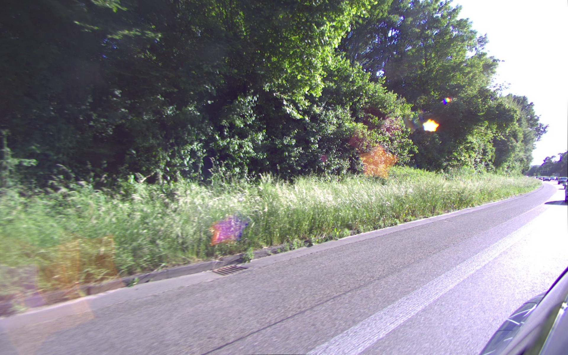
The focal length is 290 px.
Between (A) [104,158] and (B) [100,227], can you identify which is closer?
(B) [100,227]

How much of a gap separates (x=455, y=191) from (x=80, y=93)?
47.9 feet

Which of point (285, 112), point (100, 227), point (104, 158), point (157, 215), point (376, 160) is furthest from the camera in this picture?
point (376, 160)

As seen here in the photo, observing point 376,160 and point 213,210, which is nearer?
point 213,210

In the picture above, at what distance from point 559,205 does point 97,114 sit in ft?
70.1

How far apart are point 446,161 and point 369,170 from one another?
468 inches

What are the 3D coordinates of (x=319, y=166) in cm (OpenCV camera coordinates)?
(168, -29, 1273)

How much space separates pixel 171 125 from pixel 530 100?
99259mm

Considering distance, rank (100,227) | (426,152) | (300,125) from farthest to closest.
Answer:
(426,152) > (300,125) > (100,227)

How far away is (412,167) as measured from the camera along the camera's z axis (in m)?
19.2

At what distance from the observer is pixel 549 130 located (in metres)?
74.7

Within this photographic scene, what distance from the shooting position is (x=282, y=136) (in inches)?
463

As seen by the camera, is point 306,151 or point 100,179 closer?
point 100,179

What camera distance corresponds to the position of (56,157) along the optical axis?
21.1ft

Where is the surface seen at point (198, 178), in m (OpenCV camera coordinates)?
(-2.63, 0.13, 9.45)

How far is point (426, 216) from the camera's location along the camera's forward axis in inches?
434

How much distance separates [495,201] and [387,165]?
7.36 m

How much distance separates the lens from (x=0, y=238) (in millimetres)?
4263

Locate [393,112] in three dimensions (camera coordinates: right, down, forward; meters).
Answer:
(6.61, -3.46, 17.21)

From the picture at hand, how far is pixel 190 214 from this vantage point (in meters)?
6.07

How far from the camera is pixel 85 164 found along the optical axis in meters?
7.91

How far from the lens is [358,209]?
8584mm

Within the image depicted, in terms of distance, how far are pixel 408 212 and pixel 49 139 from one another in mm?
10688
